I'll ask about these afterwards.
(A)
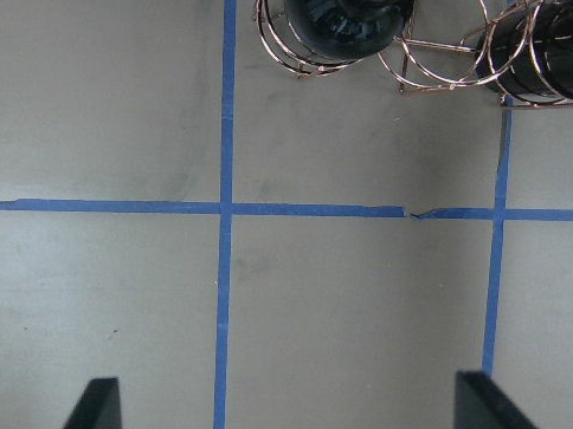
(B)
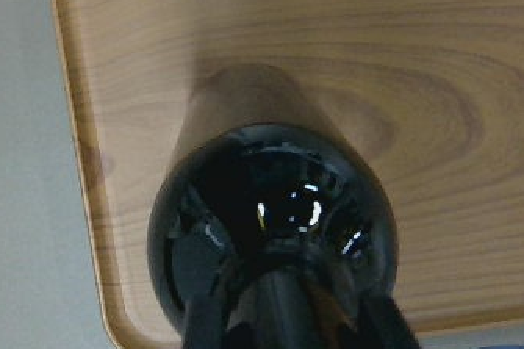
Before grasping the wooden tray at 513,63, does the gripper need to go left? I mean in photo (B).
No
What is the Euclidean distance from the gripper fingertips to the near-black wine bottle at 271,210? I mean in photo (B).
Approx. 3.7 centimeters
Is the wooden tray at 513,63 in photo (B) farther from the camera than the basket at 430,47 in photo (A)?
No
